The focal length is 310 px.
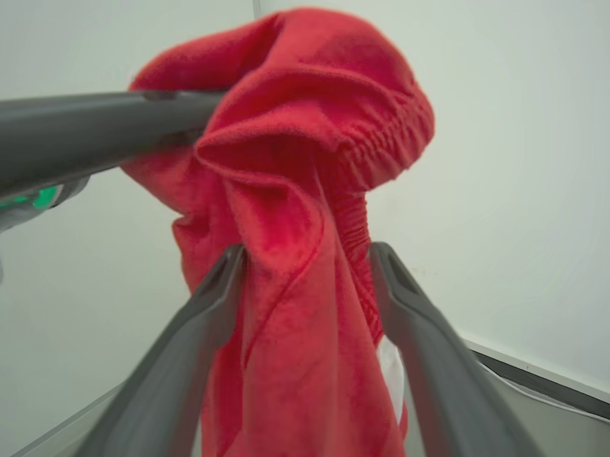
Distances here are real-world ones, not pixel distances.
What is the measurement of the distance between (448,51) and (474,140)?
0.522 ft

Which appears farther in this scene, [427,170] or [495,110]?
[427,170]

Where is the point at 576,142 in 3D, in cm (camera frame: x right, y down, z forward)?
(40.4, -12.8, 46.4)

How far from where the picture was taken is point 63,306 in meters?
0.565

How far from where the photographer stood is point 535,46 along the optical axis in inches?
17.85

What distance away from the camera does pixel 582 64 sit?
0.426 meters

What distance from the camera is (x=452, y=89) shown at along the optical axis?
55.7cm

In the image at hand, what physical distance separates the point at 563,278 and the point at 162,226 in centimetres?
78.4

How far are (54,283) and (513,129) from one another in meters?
0.839

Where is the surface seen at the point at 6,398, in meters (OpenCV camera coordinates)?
(-0.517, 0.296, 0.509)

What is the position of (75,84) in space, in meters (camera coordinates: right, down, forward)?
(-0.395, -0.248, 0.518)

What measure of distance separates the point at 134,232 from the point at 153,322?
21.9 centimetres

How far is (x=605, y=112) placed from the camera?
0.428 meters

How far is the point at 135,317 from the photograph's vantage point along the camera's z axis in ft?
2.226

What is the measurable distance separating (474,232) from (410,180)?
163 mm

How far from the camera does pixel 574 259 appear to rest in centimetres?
51.8

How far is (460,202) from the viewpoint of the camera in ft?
2.042

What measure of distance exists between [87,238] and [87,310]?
0.472 ft

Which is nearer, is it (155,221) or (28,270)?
(28,270)

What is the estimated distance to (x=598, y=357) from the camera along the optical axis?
21.21 inches

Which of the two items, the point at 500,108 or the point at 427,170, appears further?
the point at 427,170
